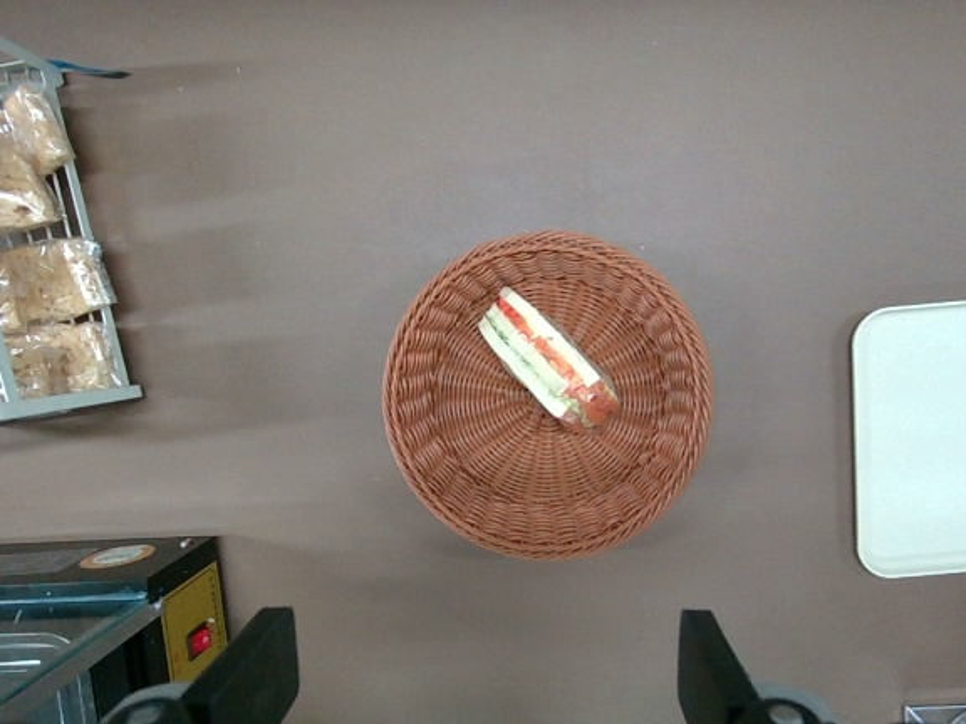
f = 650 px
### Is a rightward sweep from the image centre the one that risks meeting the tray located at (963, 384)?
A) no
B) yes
B

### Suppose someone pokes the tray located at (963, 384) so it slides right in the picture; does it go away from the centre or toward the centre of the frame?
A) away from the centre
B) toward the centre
A

